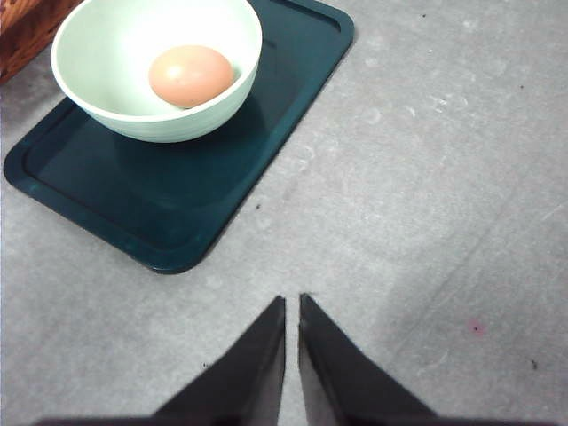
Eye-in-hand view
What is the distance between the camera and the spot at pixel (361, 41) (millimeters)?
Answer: 347 mm or so.
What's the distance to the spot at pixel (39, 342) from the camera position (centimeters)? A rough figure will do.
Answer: Its depth is about 24 cm.
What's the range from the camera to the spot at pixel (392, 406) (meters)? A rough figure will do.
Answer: That's 0.07 m.
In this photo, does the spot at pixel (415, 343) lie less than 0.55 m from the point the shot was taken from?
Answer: Yes
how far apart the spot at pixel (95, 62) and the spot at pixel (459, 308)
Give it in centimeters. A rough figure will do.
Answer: The distance is about 29 cm.
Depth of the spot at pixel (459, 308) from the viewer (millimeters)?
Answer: 250 mm or so.
